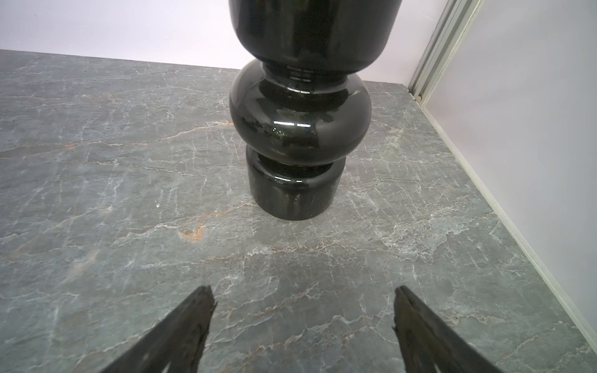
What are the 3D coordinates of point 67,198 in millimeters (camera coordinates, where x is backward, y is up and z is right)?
(-188, -15, -209)

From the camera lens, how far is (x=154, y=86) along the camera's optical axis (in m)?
0.323

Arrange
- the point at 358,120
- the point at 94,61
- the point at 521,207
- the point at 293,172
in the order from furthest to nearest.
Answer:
the point at 94,61 → the point at 521,207 → the point at 293,172 → the point at 358,120

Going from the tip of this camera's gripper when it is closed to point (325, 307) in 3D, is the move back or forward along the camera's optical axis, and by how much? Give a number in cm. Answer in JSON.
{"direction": "forward", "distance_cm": 5.8}

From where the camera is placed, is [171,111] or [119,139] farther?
[171,111]

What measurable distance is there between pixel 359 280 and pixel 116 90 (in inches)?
15.59

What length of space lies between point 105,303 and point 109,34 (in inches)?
15.31

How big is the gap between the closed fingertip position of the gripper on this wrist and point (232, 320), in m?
0.077

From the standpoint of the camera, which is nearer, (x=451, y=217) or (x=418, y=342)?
(x=418, y=342)

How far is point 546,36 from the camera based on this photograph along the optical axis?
224 mm

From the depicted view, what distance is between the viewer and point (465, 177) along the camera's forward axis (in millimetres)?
257

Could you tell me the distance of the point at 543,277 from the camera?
184mm

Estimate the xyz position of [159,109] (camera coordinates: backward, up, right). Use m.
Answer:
(-0.284, 0.090, -0.190)

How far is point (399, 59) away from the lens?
0.376 m

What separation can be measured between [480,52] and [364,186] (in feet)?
0.858

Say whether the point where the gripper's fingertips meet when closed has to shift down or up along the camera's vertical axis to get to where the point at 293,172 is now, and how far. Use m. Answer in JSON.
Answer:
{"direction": "up", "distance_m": 0.057}

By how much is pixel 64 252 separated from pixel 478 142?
0.460 m

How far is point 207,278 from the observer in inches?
6.22

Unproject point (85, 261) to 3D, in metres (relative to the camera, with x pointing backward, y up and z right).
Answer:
(-0.157, -0.057, -0.161)

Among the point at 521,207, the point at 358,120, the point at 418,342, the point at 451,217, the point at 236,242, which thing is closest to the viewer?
the point at 418,342

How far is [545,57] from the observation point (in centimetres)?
22.5

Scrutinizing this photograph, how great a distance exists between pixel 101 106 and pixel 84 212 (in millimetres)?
169

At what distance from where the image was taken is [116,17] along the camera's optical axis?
12.43 inches

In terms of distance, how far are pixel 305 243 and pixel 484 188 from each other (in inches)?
8.94

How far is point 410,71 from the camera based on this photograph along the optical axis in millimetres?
390

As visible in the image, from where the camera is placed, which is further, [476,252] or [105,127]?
[105,127]

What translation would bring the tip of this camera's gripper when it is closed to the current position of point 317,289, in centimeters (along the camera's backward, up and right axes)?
(-6.5, -2.6, 1.3)
